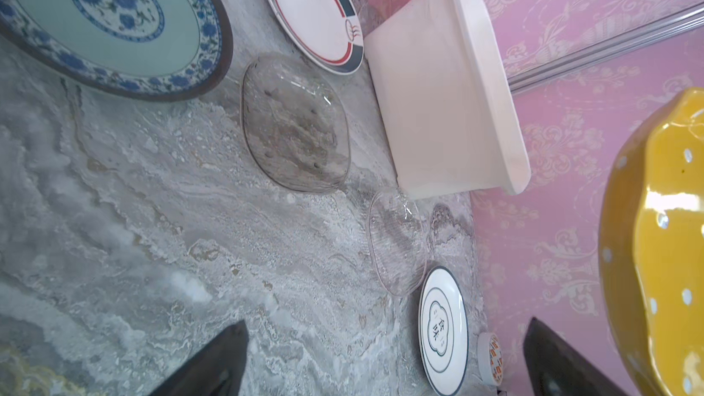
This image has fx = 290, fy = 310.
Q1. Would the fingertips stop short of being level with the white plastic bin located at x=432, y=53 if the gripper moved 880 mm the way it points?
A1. no

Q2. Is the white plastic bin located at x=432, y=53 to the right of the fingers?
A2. yes

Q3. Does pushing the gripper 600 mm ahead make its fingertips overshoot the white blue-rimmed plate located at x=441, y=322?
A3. yes

